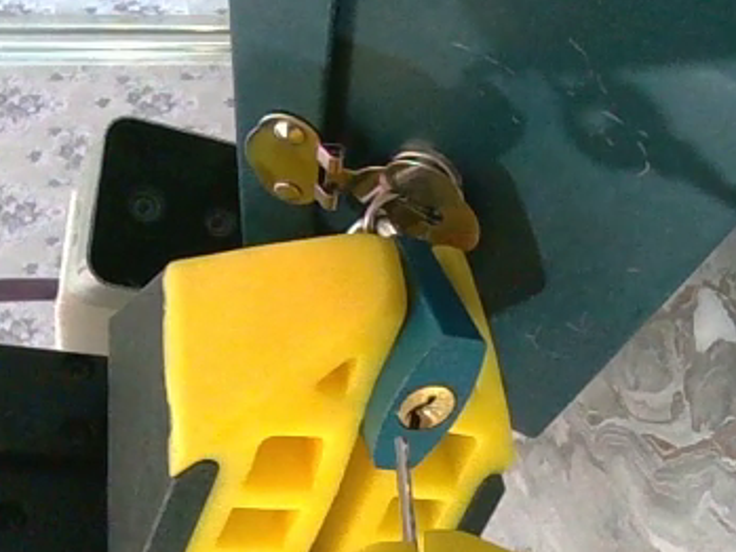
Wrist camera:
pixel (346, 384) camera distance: 11.0 cm.
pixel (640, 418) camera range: 27.0 cm.
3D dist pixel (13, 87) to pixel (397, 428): 83.5 cm.
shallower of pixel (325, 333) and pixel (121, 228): Pixel (325, 333).
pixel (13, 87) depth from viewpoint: 83.7 cm.
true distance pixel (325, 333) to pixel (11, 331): 74.5 cm.
